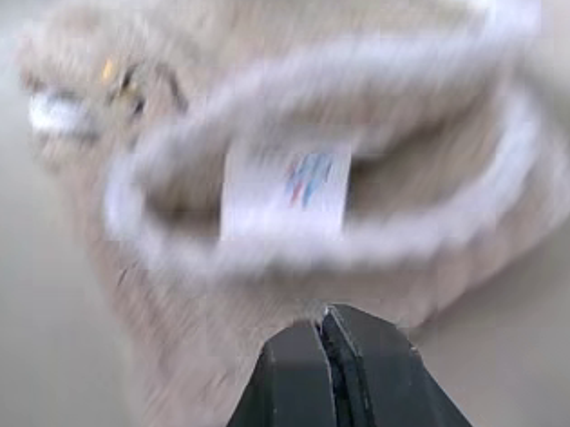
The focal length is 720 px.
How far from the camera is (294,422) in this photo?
0.218ft

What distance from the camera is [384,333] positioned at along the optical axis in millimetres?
81

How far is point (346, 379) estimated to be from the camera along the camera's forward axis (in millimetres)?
73

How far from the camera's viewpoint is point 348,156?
0.550 feet

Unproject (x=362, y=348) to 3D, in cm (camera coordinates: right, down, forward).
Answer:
(0.8, 1.5, 7.7)

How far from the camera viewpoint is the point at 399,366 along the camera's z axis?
0.074 m

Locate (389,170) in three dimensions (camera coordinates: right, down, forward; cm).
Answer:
(2.5, -1.0, 17.2)

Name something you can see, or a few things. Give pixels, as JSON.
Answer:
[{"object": "towel", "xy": [283, 227]}]

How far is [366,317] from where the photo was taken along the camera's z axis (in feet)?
0.280

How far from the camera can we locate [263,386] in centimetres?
7.3

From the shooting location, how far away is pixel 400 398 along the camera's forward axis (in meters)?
0.069
